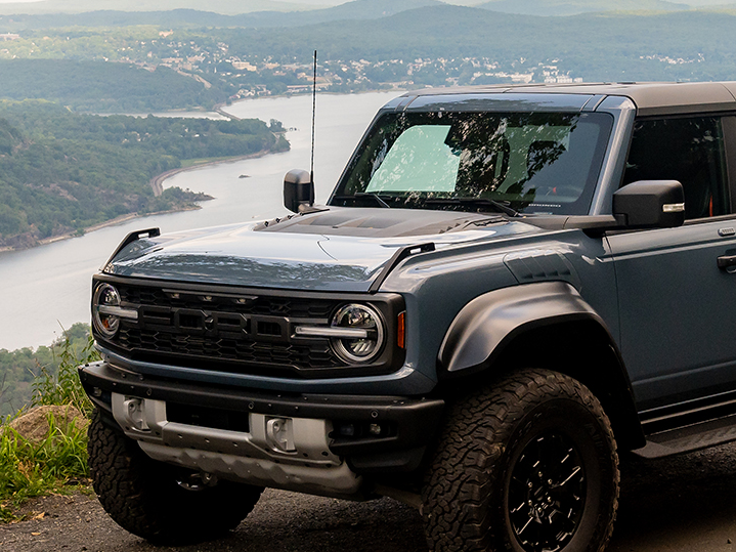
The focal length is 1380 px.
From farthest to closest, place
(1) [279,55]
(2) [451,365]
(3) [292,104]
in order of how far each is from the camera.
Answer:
(1) [279,55]
(3) [292,104]
(2) [451,365]

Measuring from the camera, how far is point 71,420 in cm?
857

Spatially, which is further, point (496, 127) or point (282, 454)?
point (496, 127)

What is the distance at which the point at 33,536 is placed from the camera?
7015mm

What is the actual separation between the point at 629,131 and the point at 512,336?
4.18 ft

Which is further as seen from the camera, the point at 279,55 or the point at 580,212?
the point at 279,55

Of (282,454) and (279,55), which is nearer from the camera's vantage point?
(282,454)

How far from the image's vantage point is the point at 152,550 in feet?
21.4

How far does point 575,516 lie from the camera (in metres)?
5.48

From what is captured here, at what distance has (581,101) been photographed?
20.0 ft

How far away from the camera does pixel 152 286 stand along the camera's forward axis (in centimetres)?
562

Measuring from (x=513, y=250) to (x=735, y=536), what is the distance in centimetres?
200

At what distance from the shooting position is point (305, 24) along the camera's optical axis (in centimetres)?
7278

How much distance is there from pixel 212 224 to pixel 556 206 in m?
1.65

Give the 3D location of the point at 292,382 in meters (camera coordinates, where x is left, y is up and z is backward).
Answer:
(0.28, -0.39, -5.15)

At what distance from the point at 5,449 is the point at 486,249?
154 inches

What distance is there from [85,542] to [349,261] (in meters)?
2.44

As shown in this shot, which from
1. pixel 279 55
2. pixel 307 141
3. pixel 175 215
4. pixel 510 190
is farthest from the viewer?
pixel 175 215

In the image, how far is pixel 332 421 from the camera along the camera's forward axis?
5.07 meters

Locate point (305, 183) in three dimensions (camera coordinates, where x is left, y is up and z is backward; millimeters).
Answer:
(307, 455, -6823)

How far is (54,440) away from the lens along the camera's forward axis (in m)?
8.34

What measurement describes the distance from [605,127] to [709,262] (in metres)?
0.77

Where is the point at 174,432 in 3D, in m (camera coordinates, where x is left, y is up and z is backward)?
(0.76, -0.61, -5.52)
